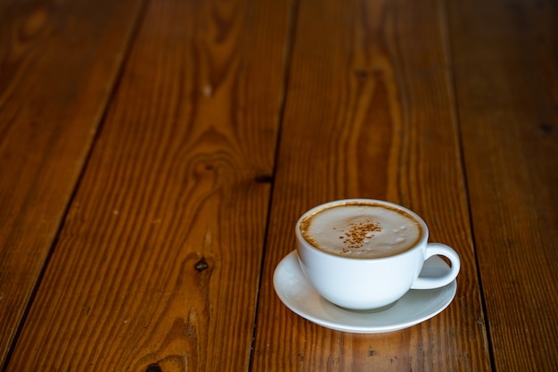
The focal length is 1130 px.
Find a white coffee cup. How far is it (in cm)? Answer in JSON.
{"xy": [366, 252], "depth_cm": 87.0}
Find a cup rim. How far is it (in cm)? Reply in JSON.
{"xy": [363, 200], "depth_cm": 94.8}
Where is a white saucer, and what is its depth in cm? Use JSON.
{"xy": [361, 320], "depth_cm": 88.2}
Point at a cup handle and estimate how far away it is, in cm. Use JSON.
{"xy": [445, 276], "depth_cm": 90.0}
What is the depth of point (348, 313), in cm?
89.4
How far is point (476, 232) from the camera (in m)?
1.041
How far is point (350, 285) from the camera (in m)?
0.868
